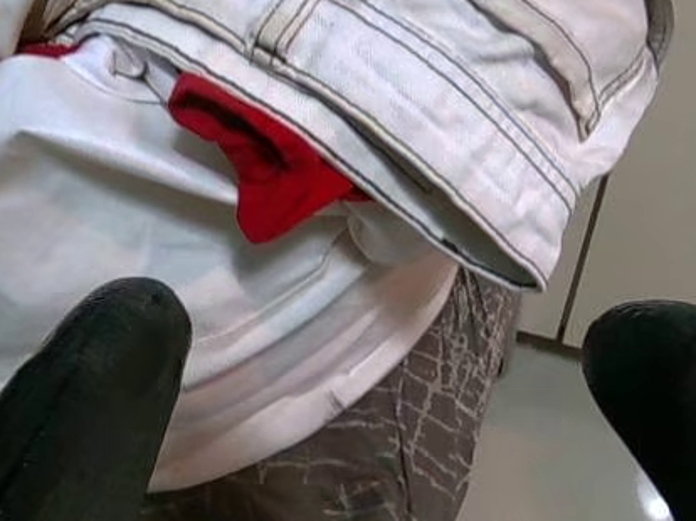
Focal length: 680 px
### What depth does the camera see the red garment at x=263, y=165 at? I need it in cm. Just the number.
21.0

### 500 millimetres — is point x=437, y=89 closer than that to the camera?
Yes

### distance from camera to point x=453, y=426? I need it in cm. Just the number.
41.3

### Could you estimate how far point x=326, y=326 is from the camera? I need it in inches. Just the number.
13.3

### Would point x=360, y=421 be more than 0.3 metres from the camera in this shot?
Yes

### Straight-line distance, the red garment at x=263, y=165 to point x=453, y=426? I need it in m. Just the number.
0.257

